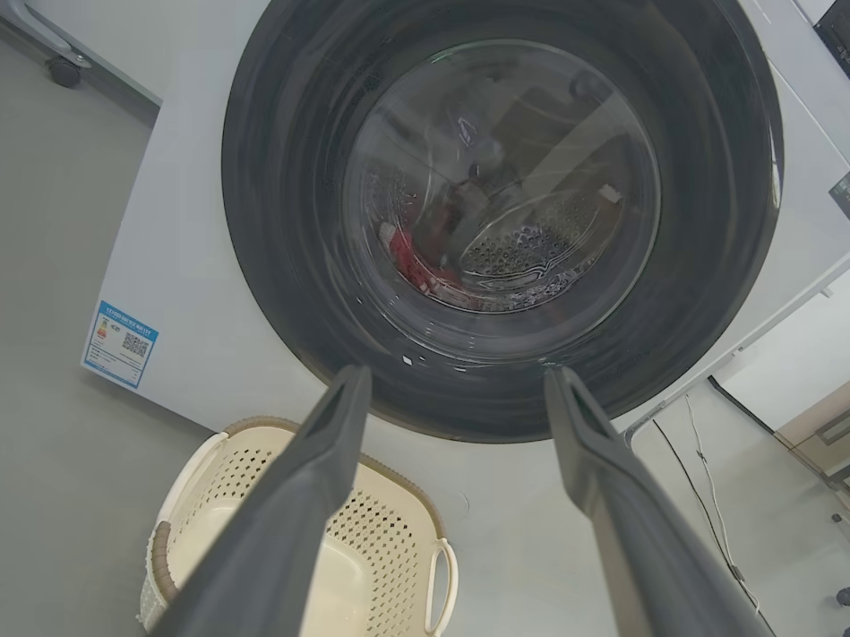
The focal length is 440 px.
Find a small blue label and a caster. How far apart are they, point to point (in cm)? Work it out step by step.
Small blue label: at (120, 344), depth ~ 46.5 cm
Caster: at (64, 71), depth ~ 83.5 cm
Offset in the image plane ~ 70.9 cm
Depth offset = 83.5 - 46.5 = 37.0 cm
Distance = sqrt(offset in the image plane**2 + depth offset**2) = sqrt(70.9**2 + 37.0**2) = 80.0 cm
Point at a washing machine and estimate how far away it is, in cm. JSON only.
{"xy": [483, 187], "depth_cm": 43.2}
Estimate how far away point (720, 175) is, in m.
0.345
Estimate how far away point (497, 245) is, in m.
0.462
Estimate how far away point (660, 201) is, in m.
0.385
